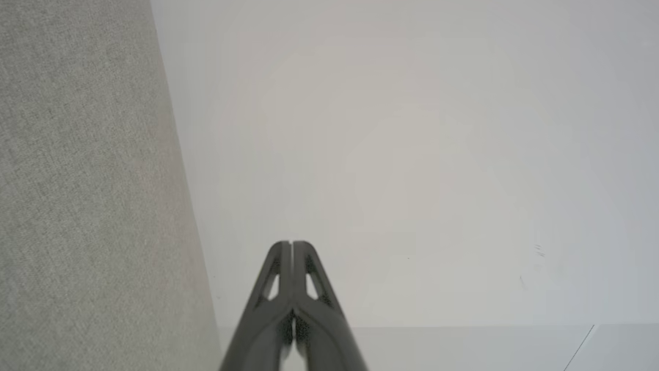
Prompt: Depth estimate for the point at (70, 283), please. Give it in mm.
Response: 189 mm

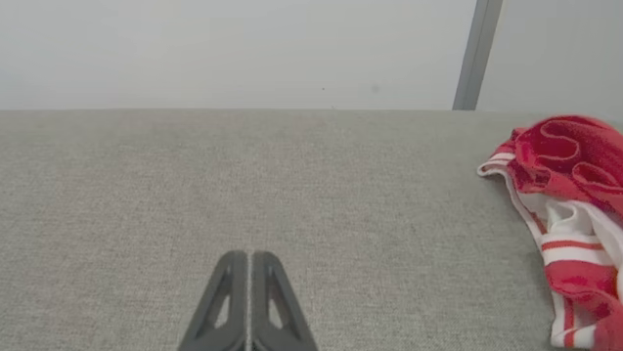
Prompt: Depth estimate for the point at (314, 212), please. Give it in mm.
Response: 282 mm

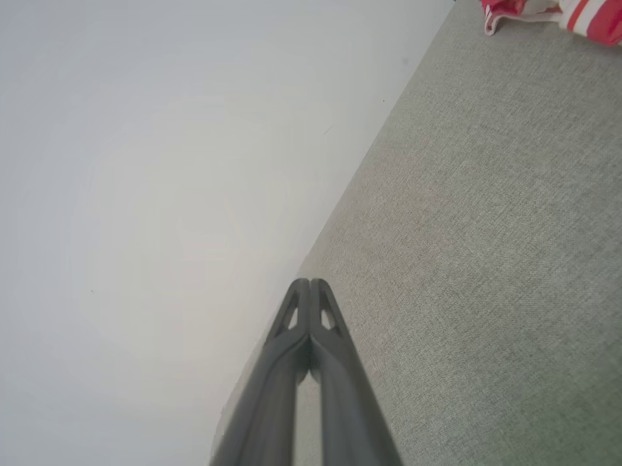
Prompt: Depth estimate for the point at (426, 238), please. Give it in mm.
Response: 214 mm

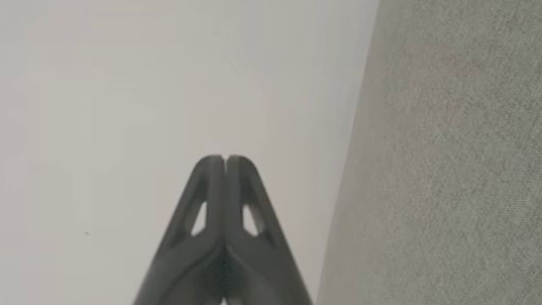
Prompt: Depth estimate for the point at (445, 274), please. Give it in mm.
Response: 273 mm

